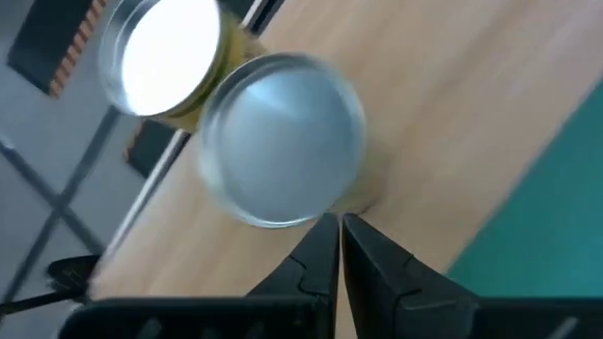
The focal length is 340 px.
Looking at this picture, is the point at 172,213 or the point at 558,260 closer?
the point at 558,260

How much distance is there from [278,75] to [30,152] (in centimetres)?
201.8

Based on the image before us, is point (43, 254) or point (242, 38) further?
point (43, 254)

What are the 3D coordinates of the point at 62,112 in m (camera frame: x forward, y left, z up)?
(1.612, 1.136, 0.272)

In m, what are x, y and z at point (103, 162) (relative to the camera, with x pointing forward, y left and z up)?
(1.490, 0.872, 0.032)

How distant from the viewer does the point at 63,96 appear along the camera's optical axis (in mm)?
1620

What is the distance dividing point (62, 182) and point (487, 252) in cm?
181.9

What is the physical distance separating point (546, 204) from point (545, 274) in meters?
0.044

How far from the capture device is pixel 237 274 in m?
0.235

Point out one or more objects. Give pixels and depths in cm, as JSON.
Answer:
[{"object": "grey-topped can", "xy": [283, 140], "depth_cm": 12.9}]

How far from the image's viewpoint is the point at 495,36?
195 mm

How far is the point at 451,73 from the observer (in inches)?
7.91

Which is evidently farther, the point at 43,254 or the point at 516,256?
the point at 43,254

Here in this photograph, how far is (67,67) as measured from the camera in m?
1.628

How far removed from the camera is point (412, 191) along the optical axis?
0.202 metres

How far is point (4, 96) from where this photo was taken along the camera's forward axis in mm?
1775

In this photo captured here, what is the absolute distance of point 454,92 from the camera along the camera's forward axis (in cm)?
19.9

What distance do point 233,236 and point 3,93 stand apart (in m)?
2.206
